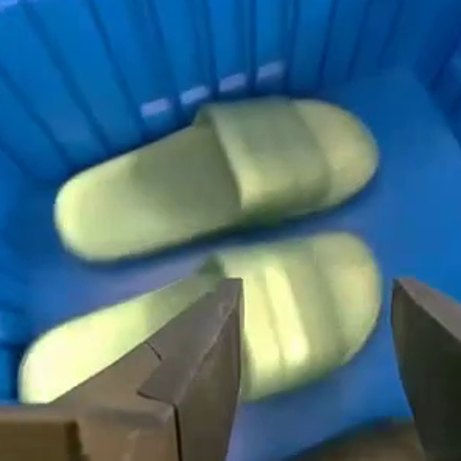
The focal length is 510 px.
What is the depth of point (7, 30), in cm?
27.0
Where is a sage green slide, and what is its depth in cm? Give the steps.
Position in the image: (271, 158)
Endpoints: (55, 207), (369, 134)
Size in the image = √((369 − 55)² + (207 − 134)²) = 322 px
True size ≈ 25.2 cm
Distance from the camera = focal length × true size / size in the image = 510 × 25.2 / 322 = 39.9 cm
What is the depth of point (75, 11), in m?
0.278
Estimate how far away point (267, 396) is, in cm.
33.2
